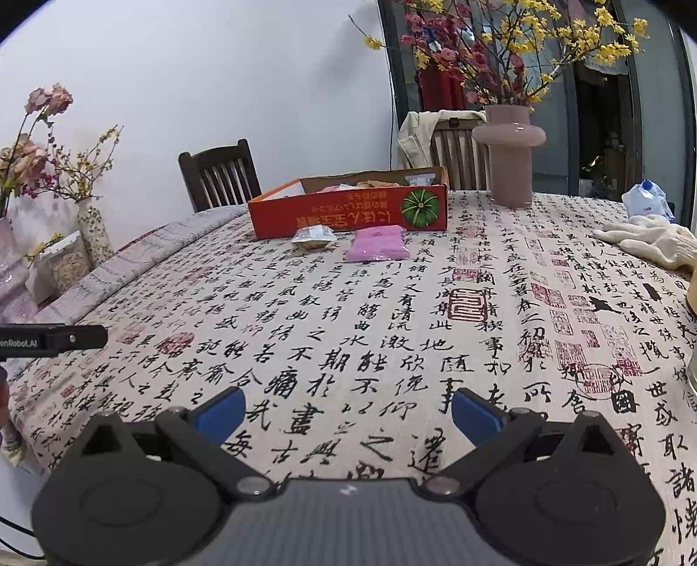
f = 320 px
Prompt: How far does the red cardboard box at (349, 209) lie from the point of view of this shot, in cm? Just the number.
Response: 45.9

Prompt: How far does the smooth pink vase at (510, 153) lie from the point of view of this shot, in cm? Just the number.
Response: 47.5

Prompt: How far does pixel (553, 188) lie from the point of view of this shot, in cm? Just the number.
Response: 177.7

